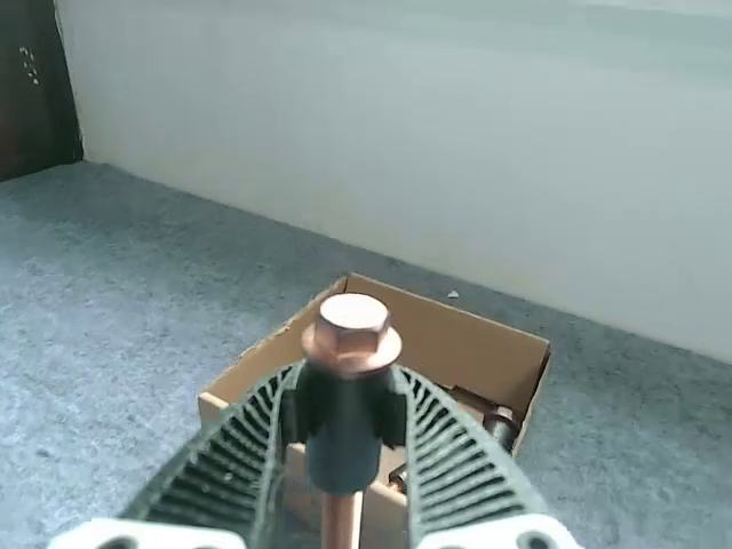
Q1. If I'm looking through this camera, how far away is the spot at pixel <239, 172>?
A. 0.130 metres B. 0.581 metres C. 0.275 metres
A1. B.

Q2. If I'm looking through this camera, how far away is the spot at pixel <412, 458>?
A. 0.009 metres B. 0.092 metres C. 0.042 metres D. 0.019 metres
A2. B.

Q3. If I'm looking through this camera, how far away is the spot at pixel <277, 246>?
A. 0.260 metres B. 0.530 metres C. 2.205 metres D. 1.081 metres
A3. B.

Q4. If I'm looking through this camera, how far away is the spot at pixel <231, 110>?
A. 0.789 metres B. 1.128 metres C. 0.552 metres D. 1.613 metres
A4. C.

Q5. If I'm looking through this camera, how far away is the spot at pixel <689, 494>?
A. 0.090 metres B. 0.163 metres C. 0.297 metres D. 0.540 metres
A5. C.

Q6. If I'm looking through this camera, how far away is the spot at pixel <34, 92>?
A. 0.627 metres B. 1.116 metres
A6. A.

